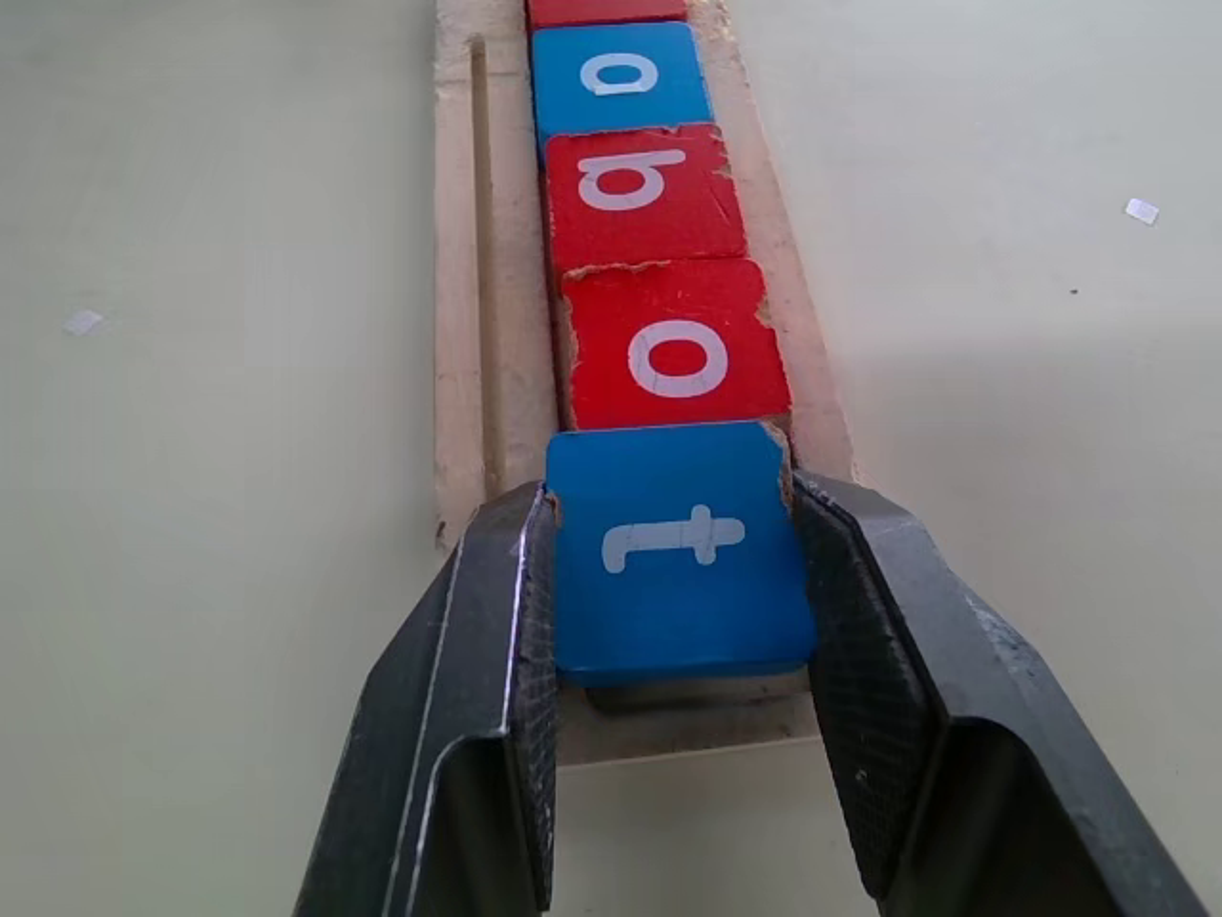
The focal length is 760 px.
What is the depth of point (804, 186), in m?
0.131
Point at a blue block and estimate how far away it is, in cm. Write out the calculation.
Pixel: (680, 572)
Endpoints: (670, 428), (688, 678)
Size in the image = √((688 - 670)² + (678 - 428)²) = 251 px
Physical size ≈ 3.2 cm
Depth = focal length · physical size / size in the image = 760 · 3.2 / 251 = 9.7 cm
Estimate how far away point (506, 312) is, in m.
0.118
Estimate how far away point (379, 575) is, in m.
0.103
